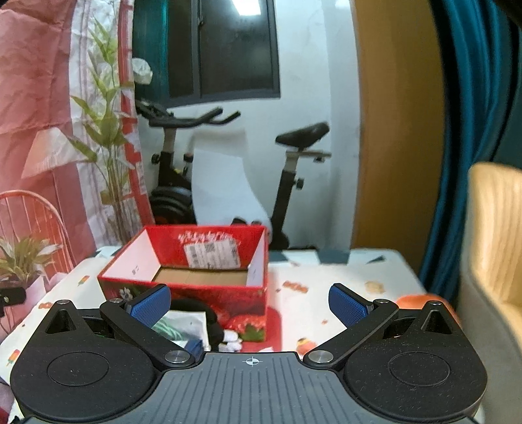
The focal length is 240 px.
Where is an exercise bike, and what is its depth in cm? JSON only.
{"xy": [171, 199], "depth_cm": 112.5}
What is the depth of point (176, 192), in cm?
110.8
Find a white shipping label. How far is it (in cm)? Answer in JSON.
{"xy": [214, 255], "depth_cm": 57.3}
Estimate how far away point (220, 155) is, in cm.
118.5
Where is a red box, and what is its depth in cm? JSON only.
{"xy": [156, 256], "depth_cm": 58.9}
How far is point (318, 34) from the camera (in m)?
0.953
